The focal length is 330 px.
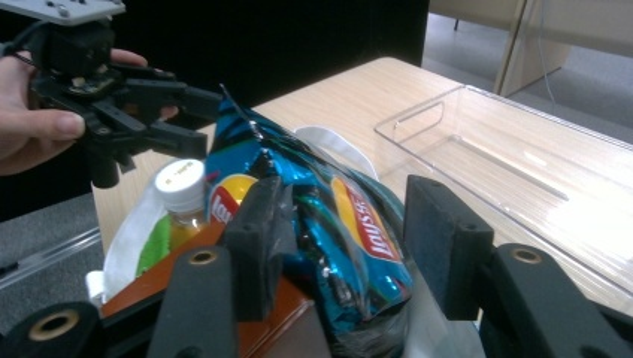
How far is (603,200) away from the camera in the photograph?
345mm

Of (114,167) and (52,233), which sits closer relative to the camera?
(114,167)

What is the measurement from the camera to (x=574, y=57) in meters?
1.910

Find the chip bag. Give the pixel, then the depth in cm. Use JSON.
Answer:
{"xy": [351, 217], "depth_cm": 13.3}

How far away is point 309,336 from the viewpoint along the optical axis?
10.5cm

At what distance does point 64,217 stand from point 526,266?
69.32 inches

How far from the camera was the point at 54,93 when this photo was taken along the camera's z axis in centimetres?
23.2

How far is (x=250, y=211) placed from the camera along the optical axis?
79 mm

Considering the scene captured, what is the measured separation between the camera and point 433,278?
8.4 centimetres

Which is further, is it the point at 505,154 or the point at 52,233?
the point at 52,233

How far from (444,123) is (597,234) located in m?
0.208

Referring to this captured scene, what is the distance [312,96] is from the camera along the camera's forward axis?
1.939 ft

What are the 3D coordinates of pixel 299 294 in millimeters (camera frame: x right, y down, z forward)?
(-5, 33, 94)

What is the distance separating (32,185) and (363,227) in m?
1.630

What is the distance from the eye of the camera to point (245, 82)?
4.550 feet

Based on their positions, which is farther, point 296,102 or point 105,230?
point 296,102

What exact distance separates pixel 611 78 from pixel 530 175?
1939 mm

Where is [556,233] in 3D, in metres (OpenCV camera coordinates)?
(0.241, 0.052, 0.323)
